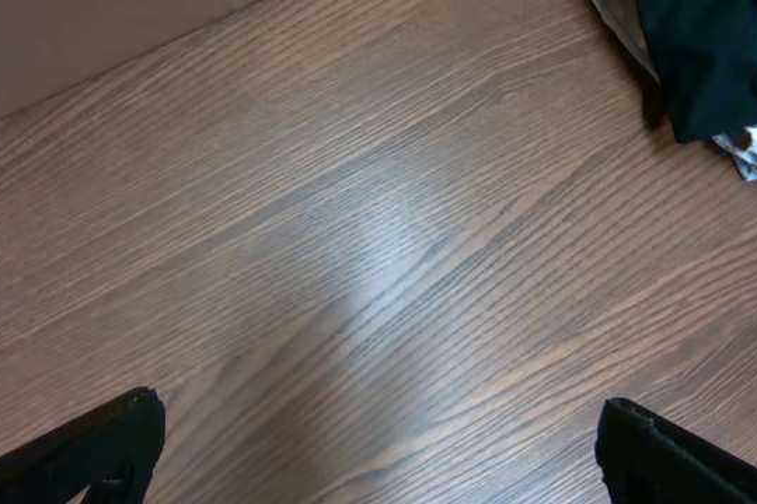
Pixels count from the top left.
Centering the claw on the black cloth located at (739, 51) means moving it 10in right and 2in up.
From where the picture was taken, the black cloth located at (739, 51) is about 13in away.
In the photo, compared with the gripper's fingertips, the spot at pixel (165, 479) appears lower.
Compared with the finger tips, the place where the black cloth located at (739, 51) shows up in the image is higher.
